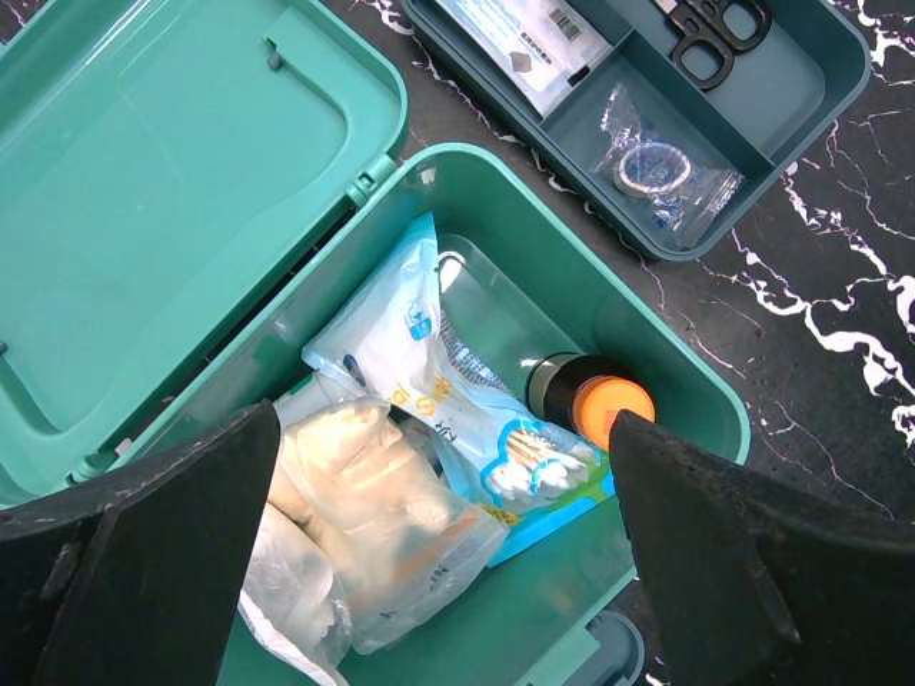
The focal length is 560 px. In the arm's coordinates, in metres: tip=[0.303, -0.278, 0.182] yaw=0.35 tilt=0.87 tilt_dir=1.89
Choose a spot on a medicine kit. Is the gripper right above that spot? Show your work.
Medicine kit: pixel (208, 192)
Going straight down, the gripper lands at: (437, 392)
Gap right in the picture: about -0.094 m
Gap up in the picture: about 0.082 m
Picture right, in the arm's axes = (cos(yaw), sin(yaw)) = (cos(0.35), sin(0.35)) = (0.939, 0.343)
Picture up, in the arm's axes = (-sin(yaw), cos(yaw)) = (-0.343, 0.939)
Move = gap right * picture right + gap up * picture up = -0.094 * (0.939, 0.343) + 0.082 * (-0.343, 0.939) = (-0.116, 0.045) m
Target = tip + move = (0.303, -0.278) + (-0.116, 0.045) = (0.187, -0.233) m
Length of the move = sqrt((-0.116)^2 + 0.045^2) = 0.124 m
Lined up (within 0.02 m)? 0.124 >= 0.02, so no
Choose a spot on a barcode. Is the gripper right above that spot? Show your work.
Barcode: pixel (569, 36)
Going straight down, the gripper lands at: (437, 392)
Gap right in the picture: about 0.074 m
Gap up in the picture: about 0.190 m
Picture right, in the arm's axes = (cos(yaw), sin(yaw)) = (cos(0.35), sin(0.35)) = (0.939, 0.343)
Picture up, in the arm's axes = (-sin(yaw), cos(yaw)) = (-0.343, 0.939)
Move = gap right * picture right + gap up * picture up = 0.074 * (0.939, 0.343) + 0.190 * (-0.343, 0.939) = (0.004, 0.204) m
Target = tip + move = (0.303, -0.278) + (0.004, 0.204) = (0.307, -0.074) m
Length of the move = sqrt(0.004^2 + 0.204^2) = 0.204 m
Lined up (within 0.02 m)? 0.204 >= 0.02, so no
